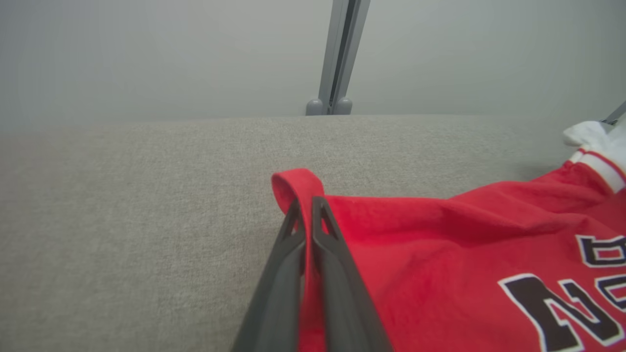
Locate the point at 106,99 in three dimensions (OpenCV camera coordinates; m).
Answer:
(-0.412, -0.176, 0.461)

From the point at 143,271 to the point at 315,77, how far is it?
494mm

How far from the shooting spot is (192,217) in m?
0.165

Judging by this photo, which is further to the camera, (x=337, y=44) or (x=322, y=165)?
(x=337, y=44)

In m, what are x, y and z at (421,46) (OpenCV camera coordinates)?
(0.240, -0.313, 0.521)

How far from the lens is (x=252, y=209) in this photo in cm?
17.5

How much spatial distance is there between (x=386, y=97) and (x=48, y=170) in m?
0.618

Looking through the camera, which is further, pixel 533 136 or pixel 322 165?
pixel 533 136

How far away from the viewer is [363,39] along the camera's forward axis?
0.492m

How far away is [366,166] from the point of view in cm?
22.5

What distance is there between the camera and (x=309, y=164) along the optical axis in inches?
8.59

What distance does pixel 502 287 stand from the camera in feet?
0.475

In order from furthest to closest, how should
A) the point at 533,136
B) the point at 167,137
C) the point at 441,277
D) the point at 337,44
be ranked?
the point at 337,44
the point at 533,136
the point at 167,137
the point at 441,277

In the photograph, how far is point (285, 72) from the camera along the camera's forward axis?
19.63 inches

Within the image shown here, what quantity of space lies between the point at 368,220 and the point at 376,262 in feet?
0.080

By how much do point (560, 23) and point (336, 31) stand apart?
546 millimetres

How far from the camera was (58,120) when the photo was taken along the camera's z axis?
46.7 centimetres

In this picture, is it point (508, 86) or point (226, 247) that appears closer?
point (226, 247)

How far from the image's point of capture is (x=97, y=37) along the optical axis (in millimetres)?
383

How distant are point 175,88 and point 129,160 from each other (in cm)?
34.6

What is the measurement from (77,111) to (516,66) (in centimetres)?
102.4

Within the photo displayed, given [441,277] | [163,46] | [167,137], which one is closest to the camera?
[441,277]

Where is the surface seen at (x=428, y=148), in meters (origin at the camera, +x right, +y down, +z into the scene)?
(0.125, -0.043, 0.260)
